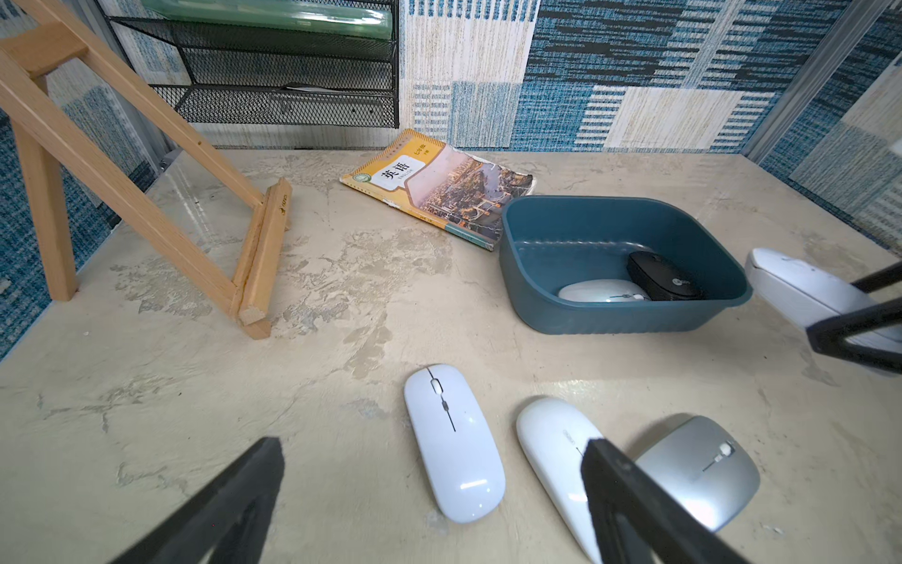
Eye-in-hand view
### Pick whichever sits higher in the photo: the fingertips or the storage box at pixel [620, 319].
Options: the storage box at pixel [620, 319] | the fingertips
the storage box at pixel [620, 319]

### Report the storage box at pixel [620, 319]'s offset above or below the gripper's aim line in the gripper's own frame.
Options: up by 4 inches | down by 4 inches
down by 4 inches

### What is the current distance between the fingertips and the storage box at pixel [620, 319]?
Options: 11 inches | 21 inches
11 inches

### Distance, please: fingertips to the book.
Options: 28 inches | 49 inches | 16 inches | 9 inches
16 inches

